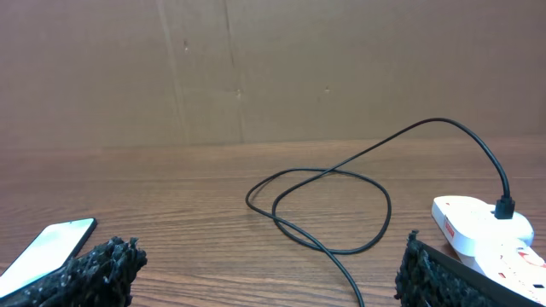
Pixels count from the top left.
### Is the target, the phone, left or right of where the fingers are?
Left

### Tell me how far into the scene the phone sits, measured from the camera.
Approx. 379 mm

